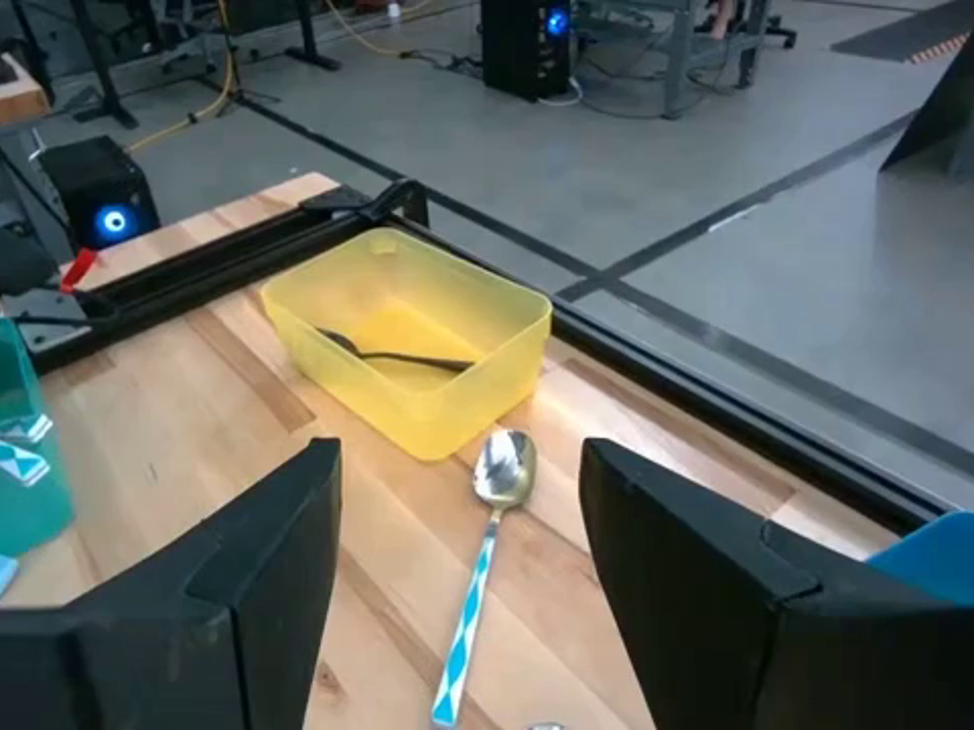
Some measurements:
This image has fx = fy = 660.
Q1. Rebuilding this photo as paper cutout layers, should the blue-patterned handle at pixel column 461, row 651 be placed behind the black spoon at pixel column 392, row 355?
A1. no

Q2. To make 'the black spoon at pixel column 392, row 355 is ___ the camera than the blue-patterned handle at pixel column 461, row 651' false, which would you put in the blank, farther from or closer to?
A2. closer to

